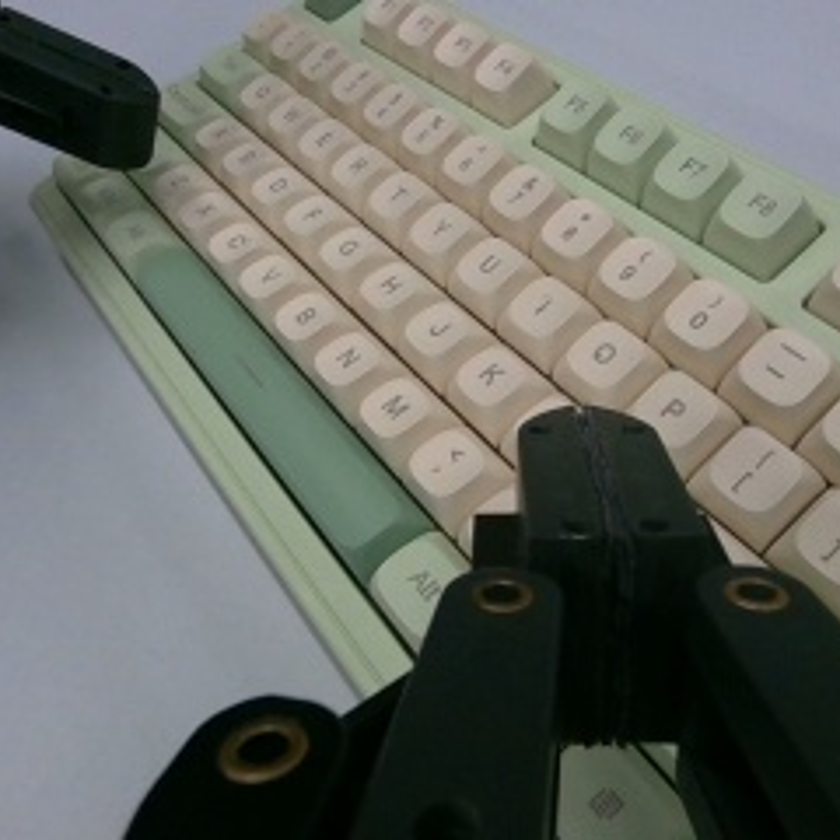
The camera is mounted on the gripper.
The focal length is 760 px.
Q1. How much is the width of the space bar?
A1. 18 millimeters

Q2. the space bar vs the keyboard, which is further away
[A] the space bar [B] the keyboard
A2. B

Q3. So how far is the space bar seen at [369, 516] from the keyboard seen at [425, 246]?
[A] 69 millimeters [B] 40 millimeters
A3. A

